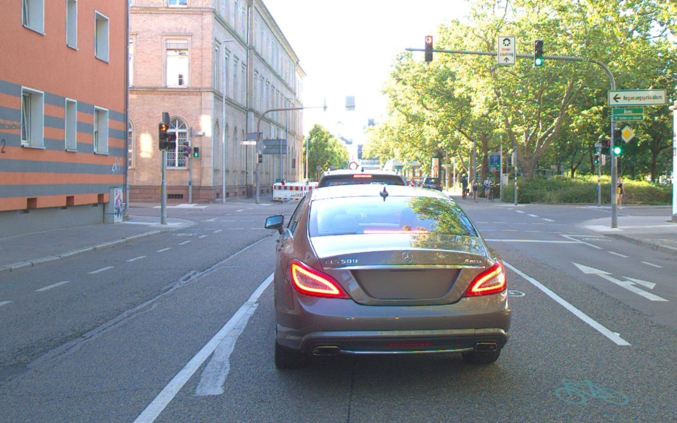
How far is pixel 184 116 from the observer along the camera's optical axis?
44602 mm

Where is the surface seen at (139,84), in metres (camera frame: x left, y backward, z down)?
(10.86, -44.65, -6.62)

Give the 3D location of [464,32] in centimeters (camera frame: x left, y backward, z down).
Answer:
(-751, -4749, -1026)

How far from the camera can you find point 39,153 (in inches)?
811

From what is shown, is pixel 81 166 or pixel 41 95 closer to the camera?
pixel 41 95

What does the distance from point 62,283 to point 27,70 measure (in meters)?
9.34

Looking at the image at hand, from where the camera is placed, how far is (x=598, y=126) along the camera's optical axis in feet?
194

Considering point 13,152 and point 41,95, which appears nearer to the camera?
point 13,152

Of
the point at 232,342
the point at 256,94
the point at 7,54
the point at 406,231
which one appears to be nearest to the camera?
the point at 406,231

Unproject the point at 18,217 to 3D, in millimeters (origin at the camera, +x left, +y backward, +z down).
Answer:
(7705, -20001, 127)

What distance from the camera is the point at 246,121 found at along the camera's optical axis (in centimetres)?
5645

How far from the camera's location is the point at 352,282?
223 inches

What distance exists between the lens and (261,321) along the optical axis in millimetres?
8905

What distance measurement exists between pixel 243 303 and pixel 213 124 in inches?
1393

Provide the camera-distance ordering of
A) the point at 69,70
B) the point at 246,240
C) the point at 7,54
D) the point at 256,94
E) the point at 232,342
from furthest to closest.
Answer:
the point at 256,94
the point at 69,70
the point at 246,240
the point at 7,54
the point at 232,342

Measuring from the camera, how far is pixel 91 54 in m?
24.2

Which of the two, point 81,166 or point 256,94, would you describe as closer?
point 81,166

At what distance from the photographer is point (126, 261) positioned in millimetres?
15442

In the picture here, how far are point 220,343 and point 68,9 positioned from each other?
1773 centimetres

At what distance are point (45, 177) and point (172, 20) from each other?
25.2 meters

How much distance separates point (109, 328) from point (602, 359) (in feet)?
16.5

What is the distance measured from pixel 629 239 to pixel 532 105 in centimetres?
2719

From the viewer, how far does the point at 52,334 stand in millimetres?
8513
